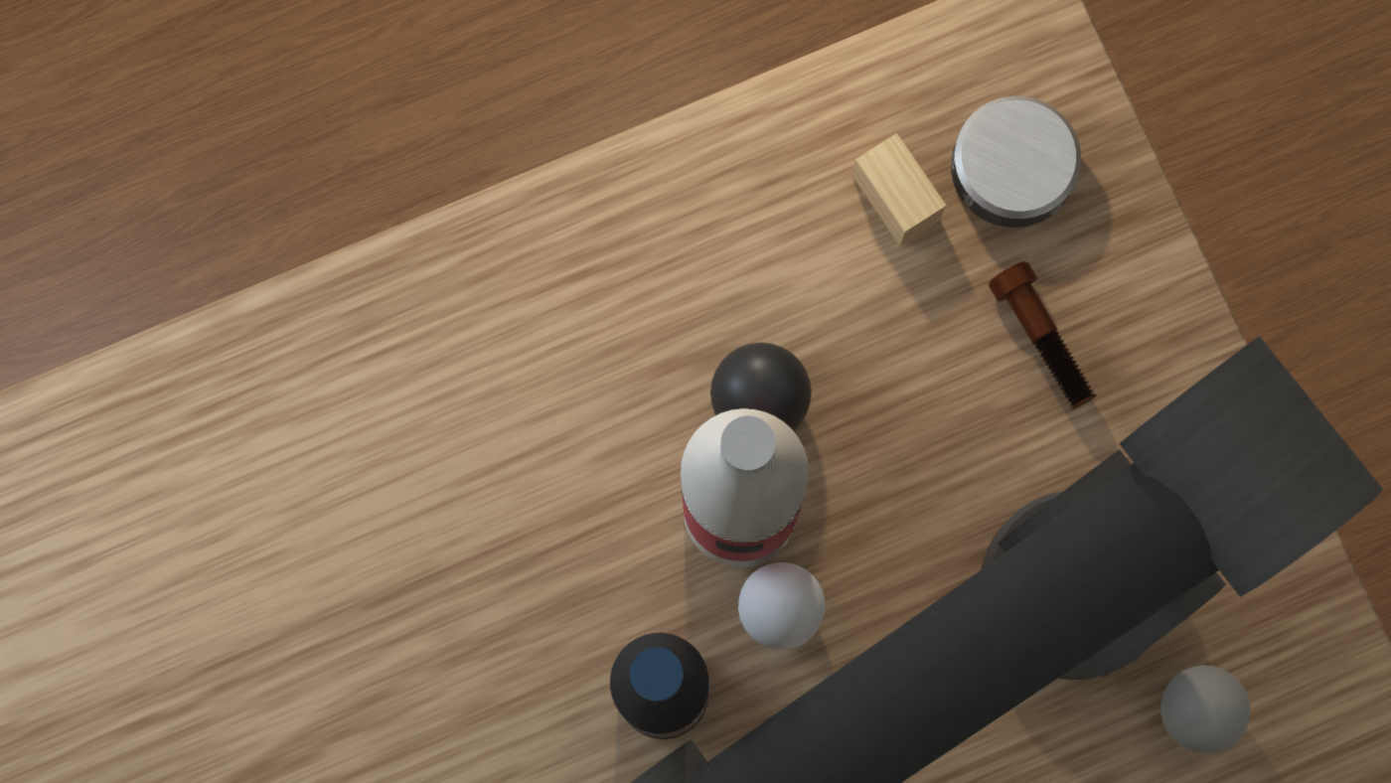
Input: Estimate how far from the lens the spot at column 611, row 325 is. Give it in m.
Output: 1.64 meters
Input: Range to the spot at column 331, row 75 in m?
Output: 2.39 meters
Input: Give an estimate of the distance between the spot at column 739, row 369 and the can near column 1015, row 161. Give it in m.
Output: 0.24 meters
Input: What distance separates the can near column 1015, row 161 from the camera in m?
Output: 1.62 meters
